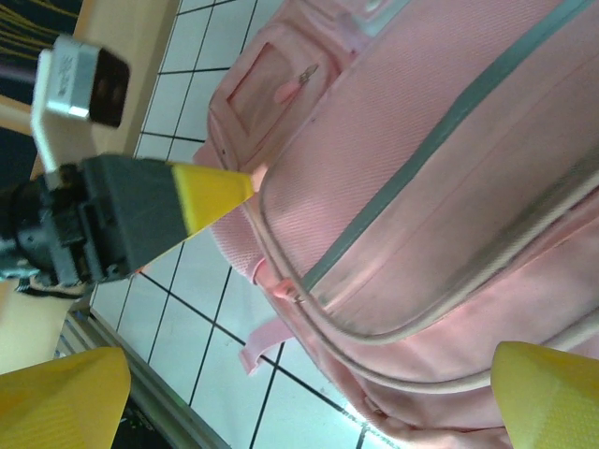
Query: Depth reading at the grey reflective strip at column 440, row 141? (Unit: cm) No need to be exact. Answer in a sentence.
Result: Judging by eye, the grey reflective strip at column 440, row 141 is 16 centimetres from the camera.
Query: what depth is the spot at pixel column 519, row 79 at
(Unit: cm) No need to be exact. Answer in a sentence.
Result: The spot at pixel column 519, row 79 sits 14 centimetres from the camera.
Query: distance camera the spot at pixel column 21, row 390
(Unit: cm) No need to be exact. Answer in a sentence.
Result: The estimated depth of the spot at pixel column 21, row 390 from the camera is 7 centimetres.
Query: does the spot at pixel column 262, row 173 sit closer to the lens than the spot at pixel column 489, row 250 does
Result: No
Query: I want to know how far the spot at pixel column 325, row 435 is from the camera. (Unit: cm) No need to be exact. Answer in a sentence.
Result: The camera is separated from the spot at pixel column 325, row 435 by 30 centimetres.
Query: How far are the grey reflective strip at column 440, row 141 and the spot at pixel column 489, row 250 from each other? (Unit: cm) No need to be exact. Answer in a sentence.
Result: In the real scene, the grey reflective strip at column 440, row 141 and the spot at pixel column 489, row 250 are separated by 5 centimetres, point to point.
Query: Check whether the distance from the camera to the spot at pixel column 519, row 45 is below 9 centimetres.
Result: No
